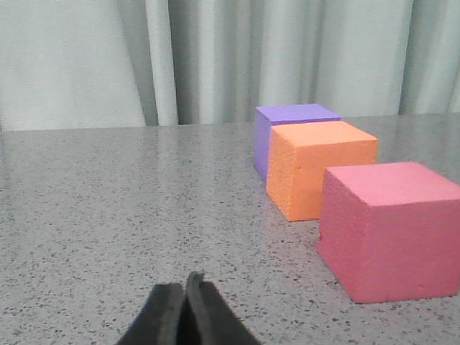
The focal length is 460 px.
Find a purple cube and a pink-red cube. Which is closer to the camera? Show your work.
Purple cube: at (268, 115), depth ≈ 41.4 cm
Pink-red cube: at (396, 221), depth ≈ 23.4 cm
Compare the depths: 23.4 < 41.4
Closer: pink-red cube
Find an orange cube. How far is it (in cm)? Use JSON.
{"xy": [304, 148], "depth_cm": 32.8}
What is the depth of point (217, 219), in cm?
35.9
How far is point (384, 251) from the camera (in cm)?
24.1
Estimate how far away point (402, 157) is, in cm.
47.8
